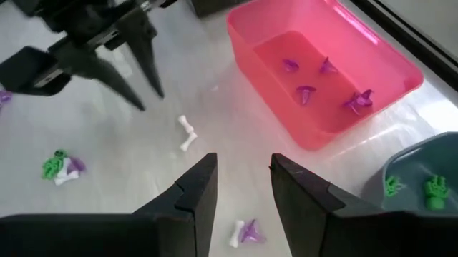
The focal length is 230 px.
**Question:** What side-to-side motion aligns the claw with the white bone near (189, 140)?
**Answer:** 0.055 meters left or so.

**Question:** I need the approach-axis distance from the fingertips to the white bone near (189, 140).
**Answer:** That'd be 0.150 meters.

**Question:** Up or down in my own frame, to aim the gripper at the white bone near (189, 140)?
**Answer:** It's down.

